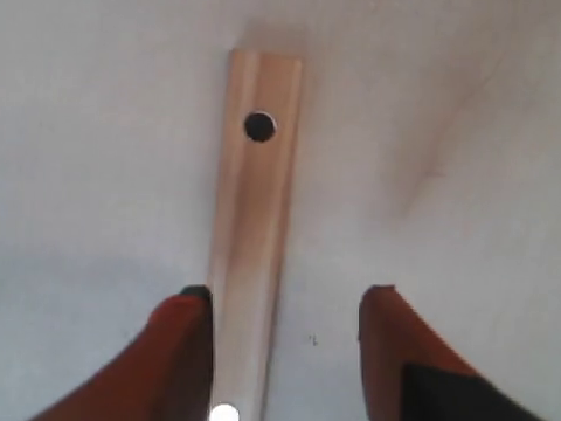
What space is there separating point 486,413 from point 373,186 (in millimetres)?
83

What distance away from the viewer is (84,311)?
0.503ft

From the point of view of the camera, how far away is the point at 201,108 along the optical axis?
14.5 centimetres

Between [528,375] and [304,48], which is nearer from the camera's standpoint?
[304,48]

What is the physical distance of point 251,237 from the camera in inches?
5.85

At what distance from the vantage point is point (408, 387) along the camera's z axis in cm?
8.7

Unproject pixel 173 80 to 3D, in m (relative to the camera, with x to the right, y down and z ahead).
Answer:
(-0.027, -0.033, 0.143)

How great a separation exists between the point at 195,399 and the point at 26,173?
0.08 m

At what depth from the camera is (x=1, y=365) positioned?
0.15 metres

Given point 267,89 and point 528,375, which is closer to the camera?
point 267,89

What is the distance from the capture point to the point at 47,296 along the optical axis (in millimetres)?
152

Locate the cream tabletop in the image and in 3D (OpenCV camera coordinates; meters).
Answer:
(520, 95), at (0.063, -0.030, 0.149)

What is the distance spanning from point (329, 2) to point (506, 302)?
9.4cm

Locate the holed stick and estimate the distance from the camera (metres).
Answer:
(257, 201), 0.146 metres

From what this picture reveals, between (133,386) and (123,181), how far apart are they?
0.251 ft

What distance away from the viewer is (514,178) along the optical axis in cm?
15.4

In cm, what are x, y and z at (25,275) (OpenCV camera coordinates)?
(-6.5, 1.6, 15.0)

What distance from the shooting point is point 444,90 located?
148 millimetres

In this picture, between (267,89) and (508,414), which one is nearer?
(508,414)
